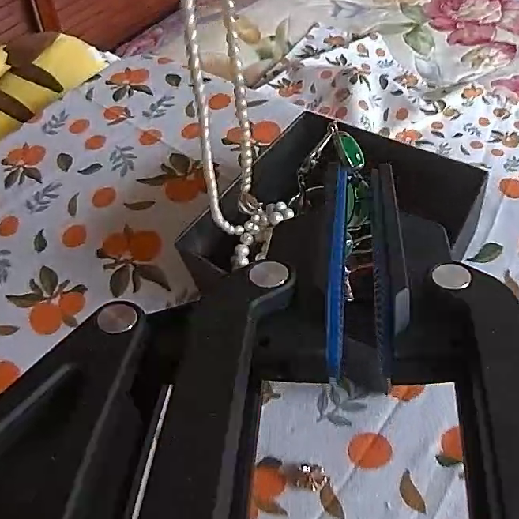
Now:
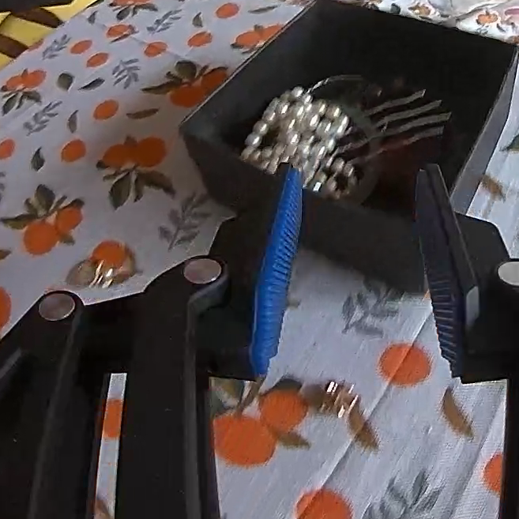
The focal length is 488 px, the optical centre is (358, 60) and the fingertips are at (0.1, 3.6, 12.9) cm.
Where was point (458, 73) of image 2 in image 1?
[432, 189]
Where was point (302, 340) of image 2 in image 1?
[282, 426]
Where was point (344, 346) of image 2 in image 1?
[318, 433]
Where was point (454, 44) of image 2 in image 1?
[428, 167]
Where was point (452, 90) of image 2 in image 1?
[426, 205]
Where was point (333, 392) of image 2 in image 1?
[307, 472]
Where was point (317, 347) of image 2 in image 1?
[294, 434]
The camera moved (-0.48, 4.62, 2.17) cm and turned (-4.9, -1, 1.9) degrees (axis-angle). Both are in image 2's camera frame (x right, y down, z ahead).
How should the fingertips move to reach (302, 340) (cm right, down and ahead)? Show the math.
In image 1: (282, 426)
Lens distortion: too large to triangulate
Depth ≈ 18.4 cm
Right of the camera ≈ -2.4 cm
Down from the camera ≈ 12.0 cm
Offset = (right, down, depth) − fingertips = (-2.4, 12.0, 18.4) − (0.1, 3.6, 12.9) = (-2.5, 8.4, 5.5) cm
If I closed now, would that point be between the fingertips? no
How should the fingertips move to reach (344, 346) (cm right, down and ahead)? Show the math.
In image 1: (318, 433)
Lens distortion: too large to triangulate
Depth ≈ 18.1 cm
Right of the camera ≈ -0.6 cm
Down from the camera ≈ 12.1 cm
Offset = (right, down, depth) − fingertips = (-0.6, 12.1, 18.1) − (0.1, 3.6, 12.9) = (-0.7, 8.5, 5.2) cm
If I closed now, would that point be between the fingertips? no
